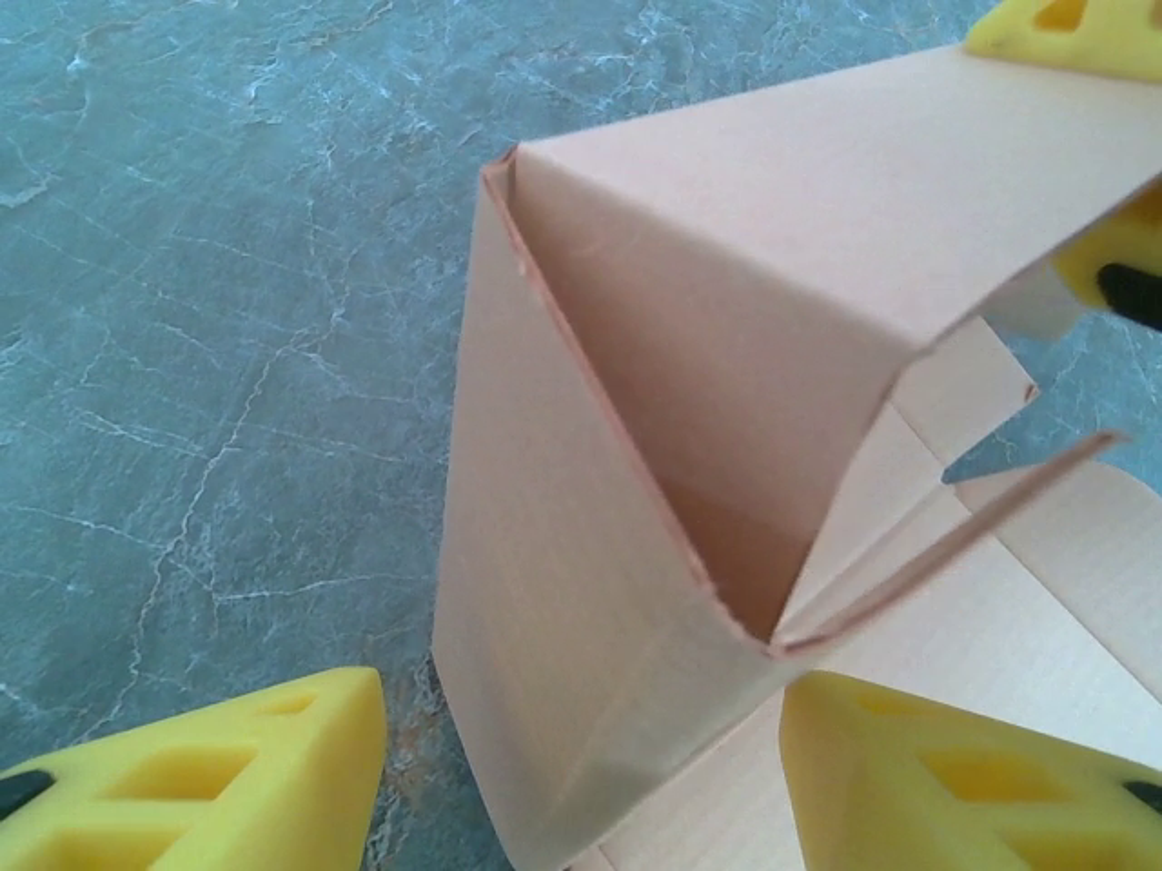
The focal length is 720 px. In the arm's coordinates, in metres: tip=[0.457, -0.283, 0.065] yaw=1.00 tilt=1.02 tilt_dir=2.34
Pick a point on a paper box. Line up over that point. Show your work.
Paper box: at (732, 363)
Going straight down, the gripper lands at: (581, 701)
Gap right in the picture ~ -0.009 m (measured parallel to the ground, though from here the point appears right of the landing spot)
Gap up in the picture ~ 0.013 m
Picture right, in the arm's axes = (cos(yaw), sin(yaw)) = (cos(1.00), sin(1.00)) = (0.540, 0.841)
Picture up, in the arm's axes = (-sin(yaw), cos(yaw)) = (-0.841, 0.540)
Move = gap right * picture right + gap up * picture up = -0.009 * (0.540, 0.841) + 0.013 * (-0.841, 0.540) = (-0.016, -0.001) m
Target = tip + move = (0.457, -0.283) + (-0.016, -0.001) = (0.441, -0.284) m
Distance to move = sqrt((-0.016)**2 + (-0.001)**2) = 0.016 m
Lined up before moving (within 0.02 m)? 0.016 < 0.02, so yes
